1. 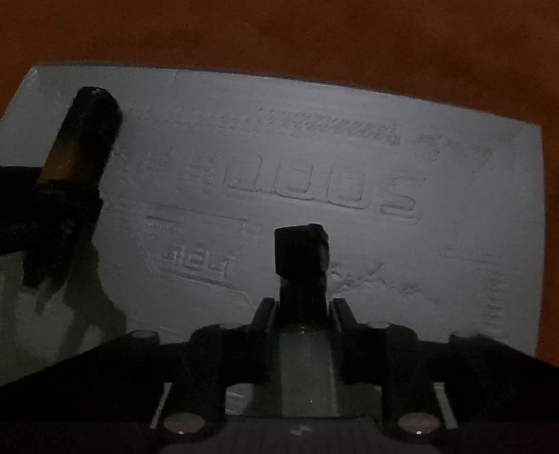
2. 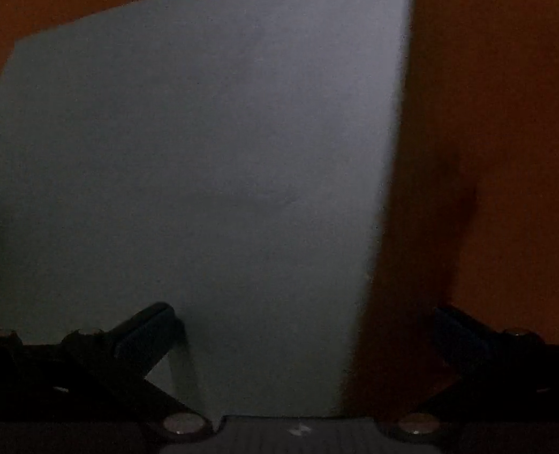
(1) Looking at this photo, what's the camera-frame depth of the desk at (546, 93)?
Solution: around 217 millimeters
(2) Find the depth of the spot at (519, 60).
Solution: around 229 millimeters
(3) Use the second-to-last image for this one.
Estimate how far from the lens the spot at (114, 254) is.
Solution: around 182 millimeters
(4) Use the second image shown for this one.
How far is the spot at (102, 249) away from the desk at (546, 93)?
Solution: around 278 millimeters
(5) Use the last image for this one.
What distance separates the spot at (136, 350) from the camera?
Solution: around 104 millimeters
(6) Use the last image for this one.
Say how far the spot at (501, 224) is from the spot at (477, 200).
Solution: around 21 millimeters
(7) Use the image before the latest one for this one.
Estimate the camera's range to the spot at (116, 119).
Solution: around 205 millimeters
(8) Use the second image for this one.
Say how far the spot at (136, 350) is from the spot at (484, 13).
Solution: around 311 millimeters
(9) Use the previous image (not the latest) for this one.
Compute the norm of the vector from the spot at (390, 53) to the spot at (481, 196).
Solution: around 130 millimeters
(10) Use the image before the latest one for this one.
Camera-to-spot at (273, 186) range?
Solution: around 180 millimeters
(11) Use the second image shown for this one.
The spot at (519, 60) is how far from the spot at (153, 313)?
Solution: around 275 millimeters
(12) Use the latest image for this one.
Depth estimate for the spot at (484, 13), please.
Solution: around 245 millimeters
